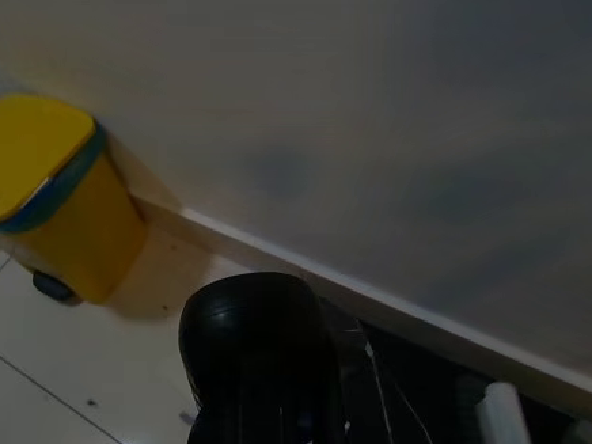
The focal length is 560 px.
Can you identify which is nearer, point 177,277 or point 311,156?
point 311,156

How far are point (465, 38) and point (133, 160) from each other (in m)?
0.560

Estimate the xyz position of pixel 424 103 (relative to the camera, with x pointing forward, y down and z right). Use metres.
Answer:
(0.419, -0.087, 0.094)

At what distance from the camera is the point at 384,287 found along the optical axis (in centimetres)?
70.1

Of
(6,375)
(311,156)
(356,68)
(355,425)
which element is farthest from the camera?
(6,375)

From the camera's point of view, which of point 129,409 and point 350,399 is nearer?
point 350,399

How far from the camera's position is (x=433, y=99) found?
41.2cm

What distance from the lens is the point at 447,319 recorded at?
2.232 feet

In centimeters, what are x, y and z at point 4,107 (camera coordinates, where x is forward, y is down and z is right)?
(78.2, -16.7, -42.5)

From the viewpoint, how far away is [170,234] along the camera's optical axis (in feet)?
3.047

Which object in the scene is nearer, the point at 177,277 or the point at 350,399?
the point at 350,399

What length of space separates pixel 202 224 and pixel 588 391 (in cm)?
54.2

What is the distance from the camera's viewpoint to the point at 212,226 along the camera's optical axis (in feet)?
2.698

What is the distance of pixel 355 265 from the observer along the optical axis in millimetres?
696

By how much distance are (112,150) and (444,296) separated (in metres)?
0.512

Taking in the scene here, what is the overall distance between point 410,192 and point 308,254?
0.256m

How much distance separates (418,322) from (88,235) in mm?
482

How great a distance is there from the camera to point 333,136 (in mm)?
505

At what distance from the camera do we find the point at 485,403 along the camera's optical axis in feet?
2.106

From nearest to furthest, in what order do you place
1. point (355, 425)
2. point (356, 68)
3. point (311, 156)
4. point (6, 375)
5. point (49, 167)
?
point (355, 425), point (356, 68), point (311, 156), point (49, 167), point (6, 375)

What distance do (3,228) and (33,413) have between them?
30.3 centimetres

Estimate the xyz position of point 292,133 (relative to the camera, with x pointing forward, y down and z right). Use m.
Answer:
(0.532, -0.084, -0.004)

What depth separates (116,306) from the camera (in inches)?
34.45
